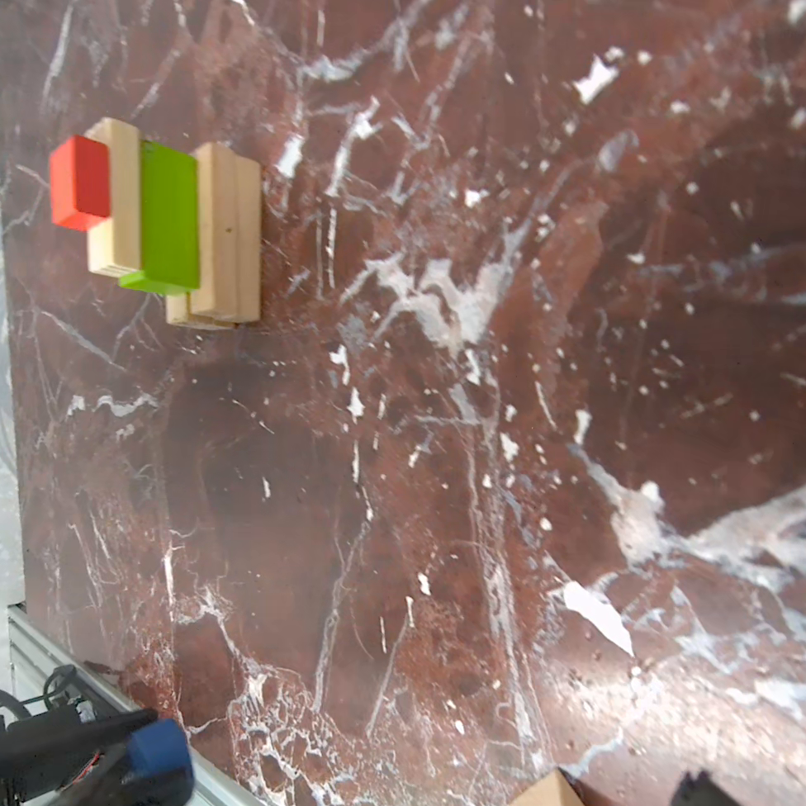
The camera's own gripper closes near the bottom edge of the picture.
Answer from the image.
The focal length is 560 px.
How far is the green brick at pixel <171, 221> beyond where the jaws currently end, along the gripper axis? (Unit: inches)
About 9.5in, forward only.

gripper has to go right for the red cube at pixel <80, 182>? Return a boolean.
false

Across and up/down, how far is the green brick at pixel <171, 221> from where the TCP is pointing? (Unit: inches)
The offset is 4.1in to the left and 2.8in up.

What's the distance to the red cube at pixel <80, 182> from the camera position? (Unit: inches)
About 9.6in.

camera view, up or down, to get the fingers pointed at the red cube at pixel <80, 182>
Up in the wrist-cam view.

